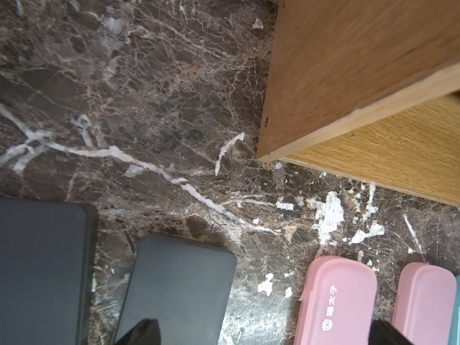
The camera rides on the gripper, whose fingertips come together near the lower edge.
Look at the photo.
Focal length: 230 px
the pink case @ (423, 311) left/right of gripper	right
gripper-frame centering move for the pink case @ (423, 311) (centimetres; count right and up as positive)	(17.7, -12.7)
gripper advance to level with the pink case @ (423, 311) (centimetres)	11.2
